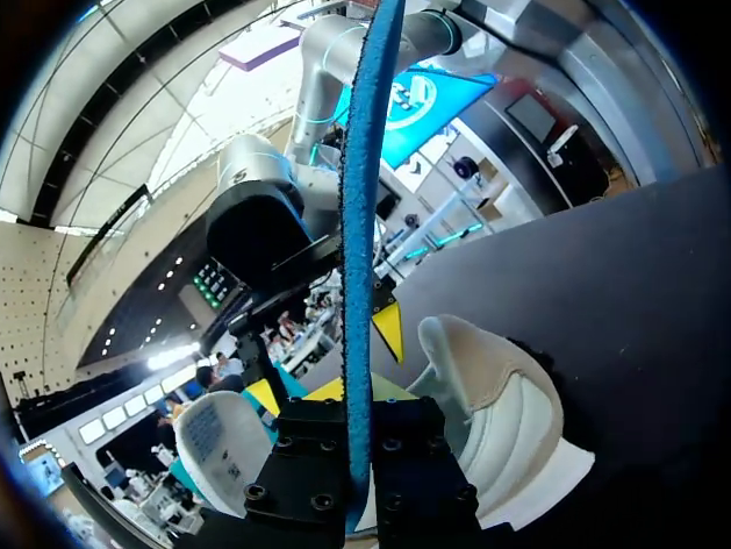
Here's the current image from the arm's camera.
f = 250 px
Q: Looking at this photo, what's the depth of the shoe near 503,403? Roughly is fine.
A: 65 millimetres
Q: Who is nearer to the camera, the surface at 468,379 or the insole near 362,228?
A: The insole near 362,228
Q: Of the surface at 239,109 and the surface at 401,141, which lies nearer to the camera?
A: The surface at 401,141
Q: How far do you reckon the shoe near 503,403 is from the insole near 362,228? Roughly is fine.
A: 72 millimetres
Q: Please tell me the depth of the surface at 183,430 as seen from the camera. Roughly is fine.
A: 73 millimetres
Q: Report the depth value at the surface at 551,236. Roughly is fine.
A: 285 millimetres
Q: Taking the surface at 216,115 as the reference, how far behind it is the surface at 209,193 in depth? Roughly is fine.
A: 754 millimetres
